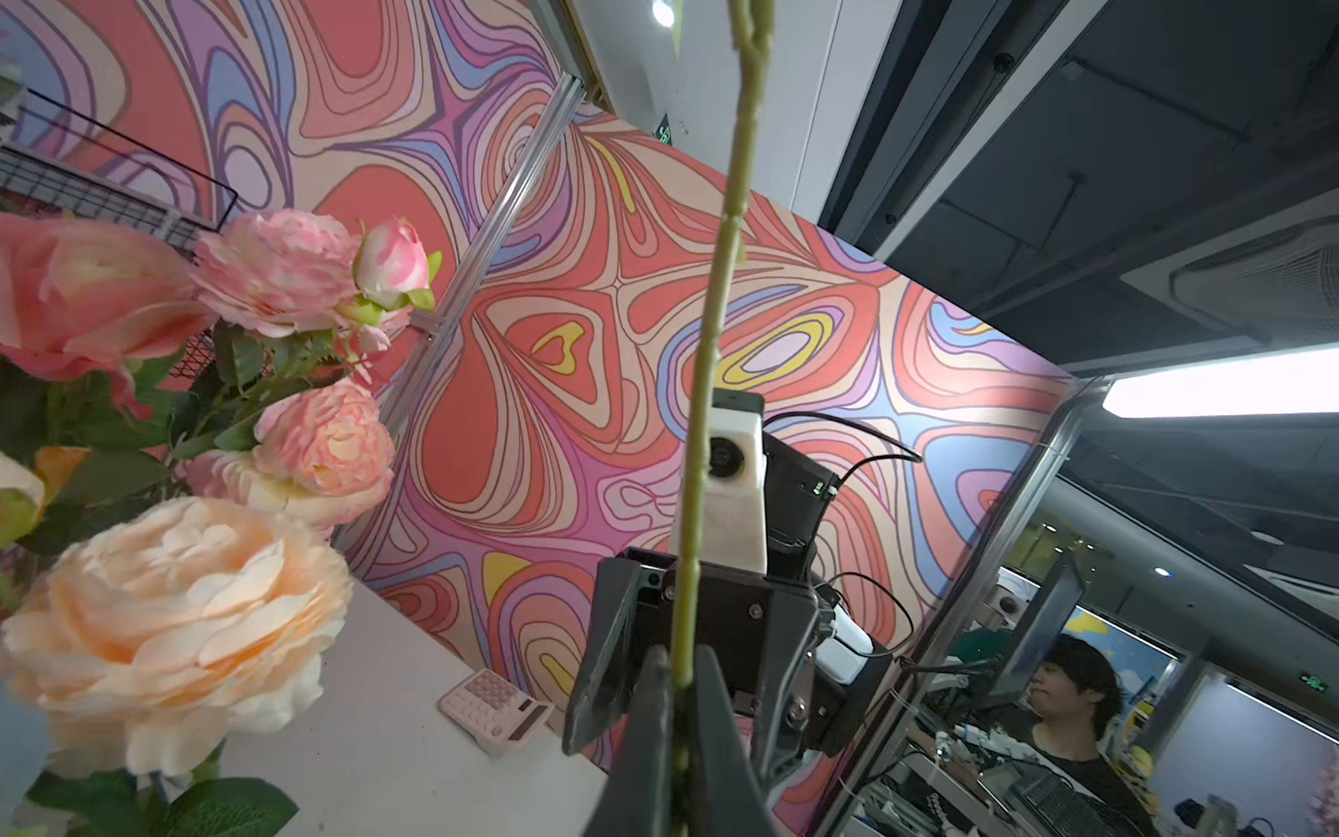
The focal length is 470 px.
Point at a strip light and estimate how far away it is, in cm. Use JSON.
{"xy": [1229, 381], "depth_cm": 51.5}
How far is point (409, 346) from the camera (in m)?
0.87
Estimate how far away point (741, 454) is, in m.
0.21
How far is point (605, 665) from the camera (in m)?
0.17
